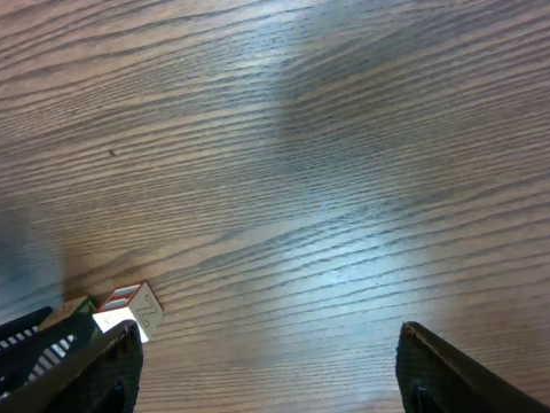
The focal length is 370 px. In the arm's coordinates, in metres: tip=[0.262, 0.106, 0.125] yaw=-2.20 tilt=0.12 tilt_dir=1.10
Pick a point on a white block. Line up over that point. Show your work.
White block: pixel (131, 303)
Spot straight below the gripper: (296, 165)
Gap right in the image ≈ -0.105 m
Gap up in the image ≈ -0.094 m
Image right, in the arm's axes = (cos(yaw), sin(yaw)) = (cos(-2.20), sin(-2.20)) = (-0.589, -0.808)
Image up, in the arm's axes = (-sin(yaw), cos(yaw)) = (0.808, -0.589)
Move = gap right * image right + gap up * image up = -0.105 * (-0.589, -0.808) + (-0.094) * (0.808, -0.589) = (-0.014, 0.140) m
Target = tip + move = (0.262, 0.106) + (-0.014, 0.140) = (0.248, 0.246) m
Length of the move = sqrt((-0.014)^2 + 0.140^2) = 0.141 m
Lined up to begin with (within 0.02 m)? 0.141 >= 0.02, so no
